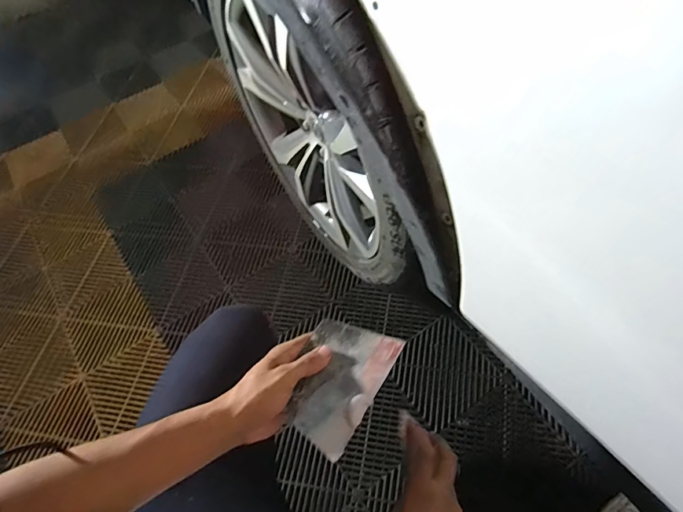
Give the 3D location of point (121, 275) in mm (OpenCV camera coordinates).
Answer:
(-594, 55, 1235)

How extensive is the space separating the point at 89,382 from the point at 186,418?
77.4cm

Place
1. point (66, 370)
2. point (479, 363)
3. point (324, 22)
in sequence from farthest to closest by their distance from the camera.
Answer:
1. point (66, 370)
2. point (479, 363)
3. point (324, 22)

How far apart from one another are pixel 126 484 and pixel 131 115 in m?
1.507

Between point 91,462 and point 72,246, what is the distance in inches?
41.72

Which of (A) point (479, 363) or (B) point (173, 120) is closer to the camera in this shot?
(A) point (479, 363)

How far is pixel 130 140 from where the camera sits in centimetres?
156.7

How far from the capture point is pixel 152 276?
123.0cm

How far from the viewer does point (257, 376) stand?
0.467 m

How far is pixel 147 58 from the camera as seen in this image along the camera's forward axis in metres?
1.937

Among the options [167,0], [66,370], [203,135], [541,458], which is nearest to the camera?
[541,458]

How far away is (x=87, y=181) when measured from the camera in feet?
4.760

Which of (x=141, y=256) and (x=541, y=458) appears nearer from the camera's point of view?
(x=541, y=458)

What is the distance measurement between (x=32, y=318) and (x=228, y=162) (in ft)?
2.247

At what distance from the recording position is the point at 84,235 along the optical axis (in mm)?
1313

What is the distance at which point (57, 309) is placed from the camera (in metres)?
1.190

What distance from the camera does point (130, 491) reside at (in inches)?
16.45

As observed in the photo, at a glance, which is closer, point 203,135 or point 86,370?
point 86,370

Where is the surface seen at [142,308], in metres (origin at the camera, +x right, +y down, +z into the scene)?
(-0.511, 0.138, 1.171)

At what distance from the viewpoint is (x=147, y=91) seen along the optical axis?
1692 mm

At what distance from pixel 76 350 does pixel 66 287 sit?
0.187 meters

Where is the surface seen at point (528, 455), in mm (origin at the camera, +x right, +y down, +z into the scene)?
(374, 399, 857)

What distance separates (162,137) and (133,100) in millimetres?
235
